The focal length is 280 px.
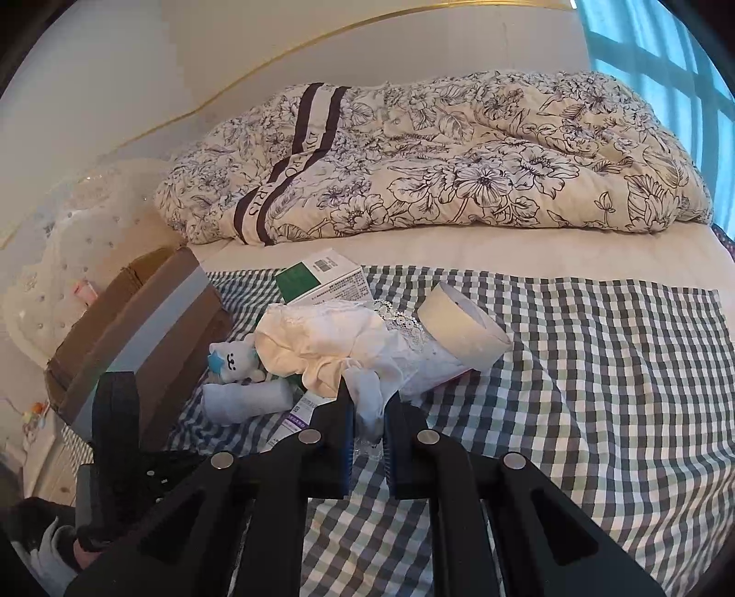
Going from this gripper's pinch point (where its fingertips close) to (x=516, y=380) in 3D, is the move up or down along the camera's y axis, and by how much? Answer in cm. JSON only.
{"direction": "down", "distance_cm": 2.4}

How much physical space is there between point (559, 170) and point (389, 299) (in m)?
0.326

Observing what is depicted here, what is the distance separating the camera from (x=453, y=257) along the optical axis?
1.206 ft

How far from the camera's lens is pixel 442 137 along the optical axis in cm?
56.4

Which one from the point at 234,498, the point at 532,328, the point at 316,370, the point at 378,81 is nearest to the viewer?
the point at 234,498

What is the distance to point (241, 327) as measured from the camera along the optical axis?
0.386 metres

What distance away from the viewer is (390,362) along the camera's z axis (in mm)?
123

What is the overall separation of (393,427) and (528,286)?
0.265 m

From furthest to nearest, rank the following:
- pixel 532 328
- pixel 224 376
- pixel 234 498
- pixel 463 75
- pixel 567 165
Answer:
pixel 463 75 → pixel 567 165 → pixel 224 376 → pixel 532 328 → pixel 234 498

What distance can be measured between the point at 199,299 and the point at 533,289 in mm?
412

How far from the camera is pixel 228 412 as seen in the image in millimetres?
241

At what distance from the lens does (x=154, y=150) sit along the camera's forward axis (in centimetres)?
107.0

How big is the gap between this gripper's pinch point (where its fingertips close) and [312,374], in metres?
0.028

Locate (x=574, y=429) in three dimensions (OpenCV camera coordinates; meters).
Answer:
(0.154, 0.090, 0.154)

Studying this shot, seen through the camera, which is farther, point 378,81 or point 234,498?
point 378,81

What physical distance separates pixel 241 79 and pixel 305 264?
1.526m

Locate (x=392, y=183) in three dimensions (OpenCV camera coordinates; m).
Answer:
(0.042, -0.207, 0.436)

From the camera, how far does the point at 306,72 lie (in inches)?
37.36

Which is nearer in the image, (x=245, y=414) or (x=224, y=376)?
(x=245, y=414)

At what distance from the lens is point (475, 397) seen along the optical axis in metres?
0.212

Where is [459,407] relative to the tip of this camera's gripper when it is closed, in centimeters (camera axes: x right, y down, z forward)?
(7.4, 4.5, 8.5)

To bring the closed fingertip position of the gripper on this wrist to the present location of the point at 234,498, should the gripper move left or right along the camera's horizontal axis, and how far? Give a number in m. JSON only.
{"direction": "left", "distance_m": 0.037}

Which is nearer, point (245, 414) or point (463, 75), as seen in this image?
point (245, 414)

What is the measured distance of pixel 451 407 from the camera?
0.218 m

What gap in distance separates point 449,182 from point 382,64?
921 millimetres

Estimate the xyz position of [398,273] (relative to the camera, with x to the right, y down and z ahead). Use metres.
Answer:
(0.040, -0.045, 0.365)

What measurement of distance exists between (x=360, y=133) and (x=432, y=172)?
458 mm
